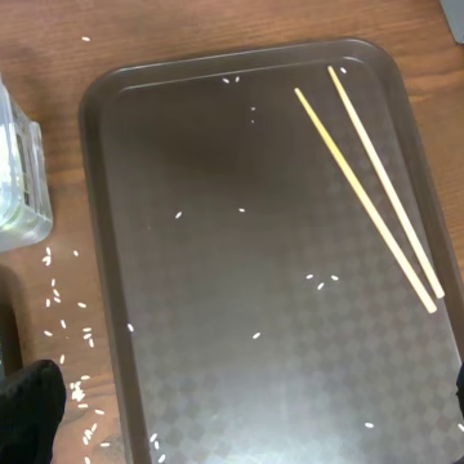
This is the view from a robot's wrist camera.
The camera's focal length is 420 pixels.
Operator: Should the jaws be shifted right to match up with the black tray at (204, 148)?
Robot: No.
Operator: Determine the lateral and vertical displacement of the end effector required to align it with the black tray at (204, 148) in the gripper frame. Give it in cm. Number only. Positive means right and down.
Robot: -5, 3
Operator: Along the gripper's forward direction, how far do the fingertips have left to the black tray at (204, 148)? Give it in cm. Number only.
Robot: 30
